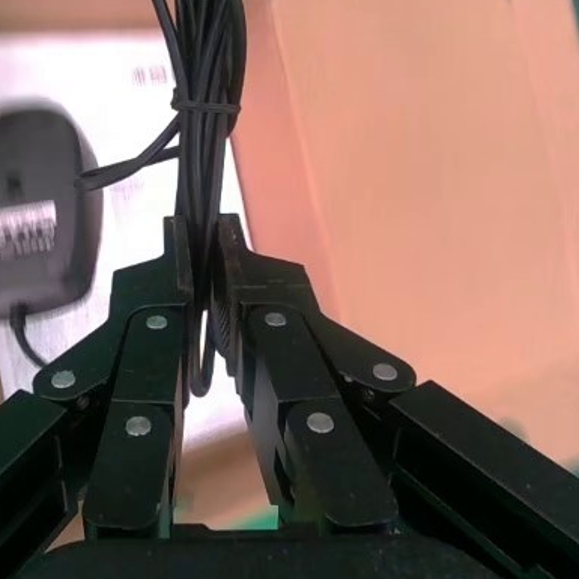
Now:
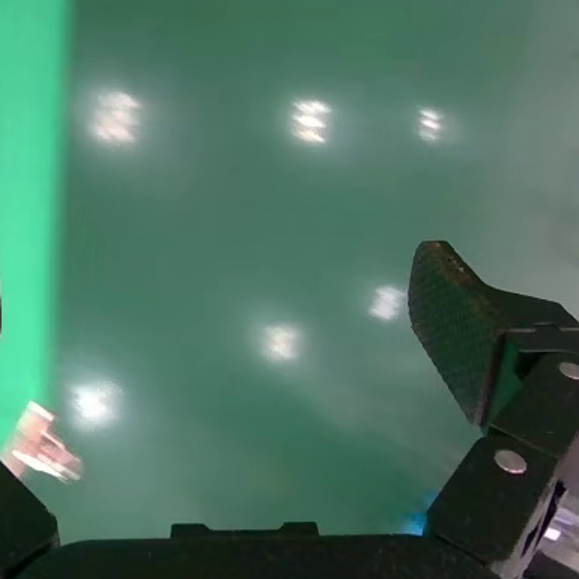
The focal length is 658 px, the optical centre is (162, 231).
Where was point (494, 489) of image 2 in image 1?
on the gripper
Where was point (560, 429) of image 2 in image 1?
on the gripper
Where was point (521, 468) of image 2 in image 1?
on the gripper
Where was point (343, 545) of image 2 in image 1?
on the gripper
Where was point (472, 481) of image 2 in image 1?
on the gripper
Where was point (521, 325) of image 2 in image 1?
on the gripper
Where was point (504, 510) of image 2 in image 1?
on the gripper
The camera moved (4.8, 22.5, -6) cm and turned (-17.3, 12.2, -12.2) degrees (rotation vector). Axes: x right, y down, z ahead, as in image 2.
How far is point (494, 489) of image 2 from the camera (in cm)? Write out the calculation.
Match in image 1: it moves with the camera, so can't triangulate
Depth: about 7.6 cm
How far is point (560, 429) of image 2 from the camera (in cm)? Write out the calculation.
Match in image 1: it moves with the camera, so can't triangulate
Depth: about 8.6 cm
